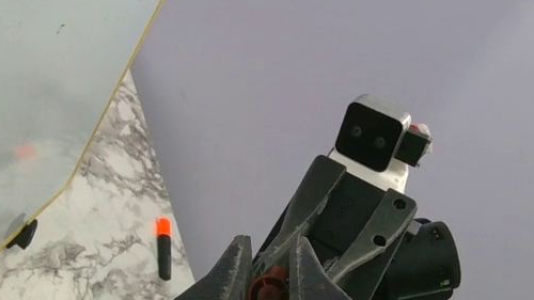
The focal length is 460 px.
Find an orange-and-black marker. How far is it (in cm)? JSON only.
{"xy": [165, 257], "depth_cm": 74.7}
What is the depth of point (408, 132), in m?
0.309
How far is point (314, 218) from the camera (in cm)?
27.8
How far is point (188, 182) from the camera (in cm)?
89.5
